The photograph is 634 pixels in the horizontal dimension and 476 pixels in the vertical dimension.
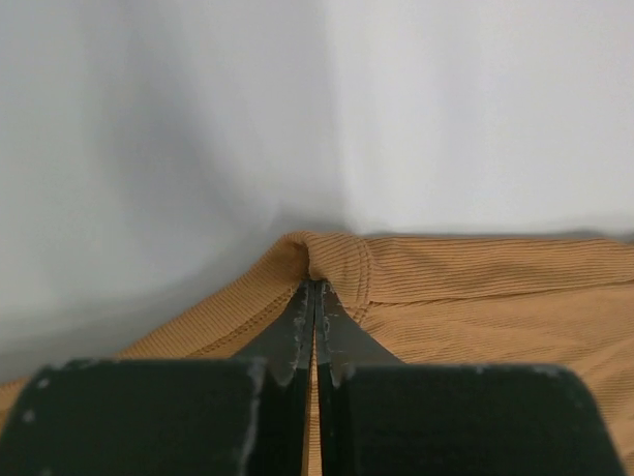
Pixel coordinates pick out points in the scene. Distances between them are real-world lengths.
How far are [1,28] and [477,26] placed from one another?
0.494 feet

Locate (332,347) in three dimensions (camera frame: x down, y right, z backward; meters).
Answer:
(0.023, 0.003, -0.086)

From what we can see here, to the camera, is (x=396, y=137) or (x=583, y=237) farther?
(x=583, y=237)

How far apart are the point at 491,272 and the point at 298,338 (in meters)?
0.11

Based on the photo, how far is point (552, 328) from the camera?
0.18 metres

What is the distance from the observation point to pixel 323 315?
0.11 metres

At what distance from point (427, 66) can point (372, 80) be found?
0.068 ft

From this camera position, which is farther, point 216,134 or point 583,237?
point 583,237

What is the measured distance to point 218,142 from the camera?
0.14 m

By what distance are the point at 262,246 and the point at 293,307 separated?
43 mm

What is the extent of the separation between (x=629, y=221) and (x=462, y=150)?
0.09 m

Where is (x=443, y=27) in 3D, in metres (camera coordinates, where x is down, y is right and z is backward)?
(-0.074, 0.044, -0.140)

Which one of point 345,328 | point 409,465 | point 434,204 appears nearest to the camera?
point 409,465

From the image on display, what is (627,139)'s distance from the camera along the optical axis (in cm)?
16.8

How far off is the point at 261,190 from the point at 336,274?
4.1cm

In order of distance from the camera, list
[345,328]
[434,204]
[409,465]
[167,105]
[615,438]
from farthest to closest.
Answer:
[615,438] > [434,204] > [167,105] > [345,328] > [409,465]

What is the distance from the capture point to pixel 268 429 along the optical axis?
0.135 feet

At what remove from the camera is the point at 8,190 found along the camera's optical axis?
13.0cm

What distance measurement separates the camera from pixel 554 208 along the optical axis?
0.563 ft

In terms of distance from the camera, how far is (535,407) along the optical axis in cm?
3.2

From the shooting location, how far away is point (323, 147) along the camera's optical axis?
14.5 centimetres

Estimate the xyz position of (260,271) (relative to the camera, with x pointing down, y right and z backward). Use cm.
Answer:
(1.2, -2.1, -15.0)

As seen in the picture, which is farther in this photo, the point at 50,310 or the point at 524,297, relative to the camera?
the point at 524,297
